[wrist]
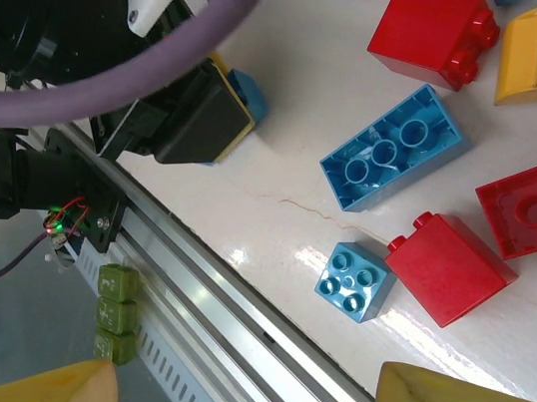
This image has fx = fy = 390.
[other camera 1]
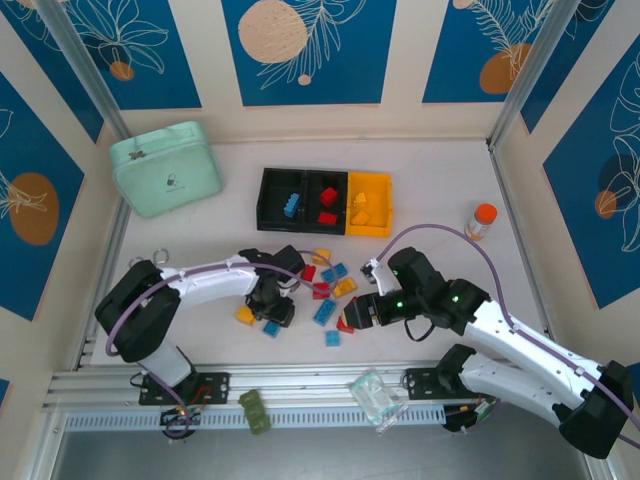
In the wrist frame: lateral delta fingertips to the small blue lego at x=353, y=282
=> 2 inches to the right
